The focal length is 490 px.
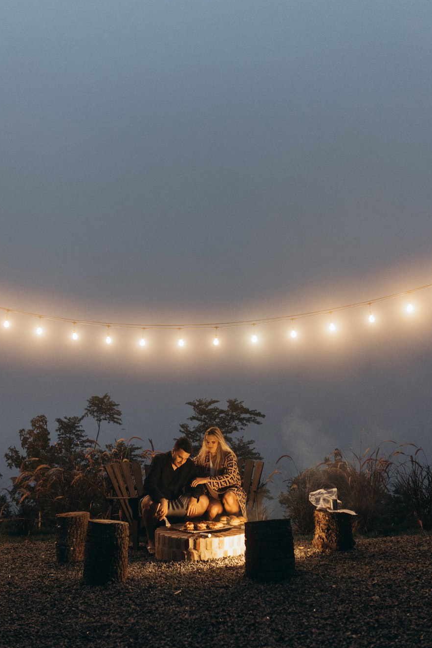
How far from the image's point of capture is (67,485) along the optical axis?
5.73 meters

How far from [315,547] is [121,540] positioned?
1811mm

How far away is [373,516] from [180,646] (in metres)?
3.81

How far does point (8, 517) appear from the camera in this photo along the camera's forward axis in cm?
612

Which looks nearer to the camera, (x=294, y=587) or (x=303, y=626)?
(x=303, y=626)

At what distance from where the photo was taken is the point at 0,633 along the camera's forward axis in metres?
2.53

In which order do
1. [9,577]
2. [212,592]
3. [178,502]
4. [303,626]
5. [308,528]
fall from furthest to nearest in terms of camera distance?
[308,528] → [178,502] → [9,577] → [212,592] → [303,626]

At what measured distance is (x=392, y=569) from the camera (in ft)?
10.9

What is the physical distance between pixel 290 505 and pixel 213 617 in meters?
3.54

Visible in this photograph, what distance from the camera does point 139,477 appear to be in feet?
16.5

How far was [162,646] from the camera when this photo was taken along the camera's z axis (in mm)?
2270

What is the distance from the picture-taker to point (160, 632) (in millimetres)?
2421

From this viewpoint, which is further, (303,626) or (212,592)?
(212,592)

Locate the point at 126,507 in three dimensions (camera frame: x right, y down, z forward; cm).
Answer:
(-88, 183, 476)

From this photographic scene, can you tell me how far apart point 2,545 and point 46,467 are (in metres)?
1.26

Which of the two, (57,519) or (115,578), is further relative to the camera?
(57,519)

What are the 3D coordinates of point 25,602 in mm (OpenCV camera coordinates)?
(-1204, 1761, 2997)

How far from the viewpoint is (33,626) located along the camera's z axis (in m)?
2.58

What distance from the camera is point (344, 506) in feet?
18.8

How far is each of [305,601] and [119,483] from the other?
8.74 ft

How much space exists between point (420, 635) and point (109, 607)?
1689 millimetres

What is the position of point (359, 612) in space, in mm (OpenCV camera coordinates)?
(751, 1516, 2529)

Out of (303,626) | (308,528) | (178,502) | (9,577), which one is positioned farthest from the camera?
(308,528)
